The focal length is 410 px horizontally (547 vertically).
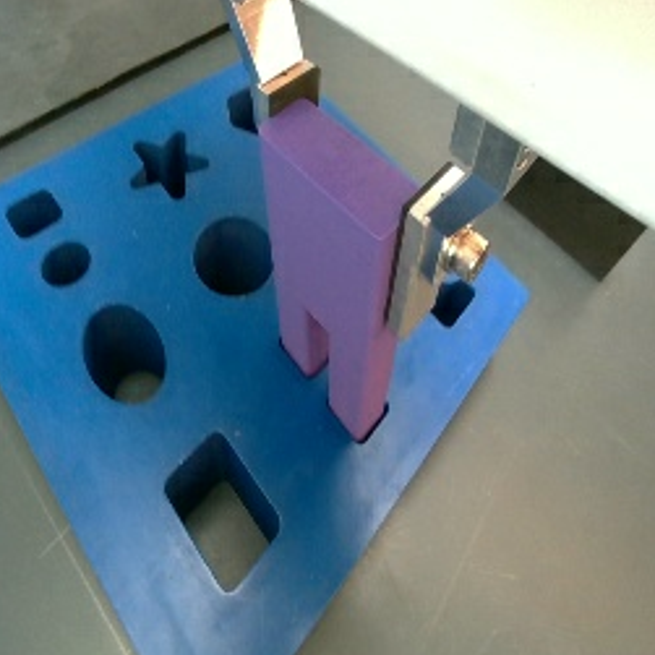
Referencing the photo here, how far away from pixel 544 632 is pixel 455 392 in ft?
0.34

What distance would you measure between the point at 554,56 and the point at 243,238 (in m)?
0.19

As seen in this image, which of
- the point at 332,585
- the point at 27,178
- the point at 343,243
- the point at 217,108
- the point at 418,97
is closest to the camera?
the point at 343,243

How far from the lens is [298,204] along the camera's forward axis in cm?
13.2

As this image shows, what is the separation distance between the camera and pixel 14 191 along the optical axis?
8.31 inches

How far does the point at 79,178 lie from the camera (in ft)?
0.73

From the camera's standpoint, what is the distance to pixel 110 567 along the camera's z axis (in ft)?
0.47

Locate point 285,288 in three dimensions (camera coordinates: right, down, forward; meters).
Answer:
(-0.017, -0.012, 0.168)

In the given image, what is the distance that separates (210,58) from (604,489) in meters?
0.40

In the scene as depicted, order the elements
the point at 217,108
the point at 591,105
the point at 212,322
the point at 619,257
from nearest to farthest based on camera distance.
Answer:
the point at 591,105 < the point at 212,322 < the point at 217,108 < the point at 619,257

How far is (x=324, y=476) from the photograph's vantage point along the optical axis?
0.17m

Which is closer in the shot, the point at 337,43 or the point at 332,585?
the point at 332,585

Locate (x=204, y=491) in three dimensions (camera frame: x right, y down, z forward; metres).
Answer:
(-0.061, 0.062, 0.202)

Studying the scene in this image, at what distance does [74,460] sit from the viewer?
0.517 feet

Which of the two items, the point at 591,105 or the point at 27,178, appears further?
the point at 27,178

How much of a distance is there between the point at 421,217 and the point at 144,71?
34.2 cm

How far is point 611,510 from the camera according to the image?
24.0 cm

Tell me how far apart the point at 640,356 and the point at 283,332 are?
0.882 ft

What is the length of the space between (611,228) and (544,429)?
0.14m

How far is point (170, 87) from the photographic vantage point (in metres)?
0.35

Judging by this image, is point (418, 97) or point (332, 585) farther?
point (418, 97)

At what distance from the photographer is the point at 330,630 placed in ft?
0.63

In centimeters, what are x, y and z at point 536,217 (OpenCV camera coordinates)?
(17.2, -6.8, 33.9)
